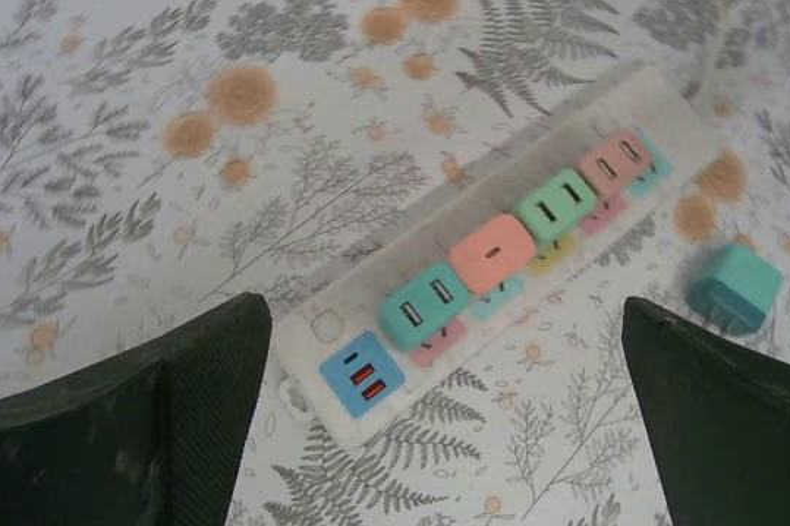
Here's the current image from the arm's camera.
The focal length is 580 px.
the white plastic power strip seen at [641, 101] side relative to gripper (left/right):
right
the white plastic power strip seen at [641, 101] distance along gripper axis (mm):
223
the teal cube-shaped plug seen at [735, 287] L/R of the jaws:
right
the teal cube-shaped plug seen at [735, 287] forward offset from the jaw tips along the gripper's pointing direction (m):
0.119
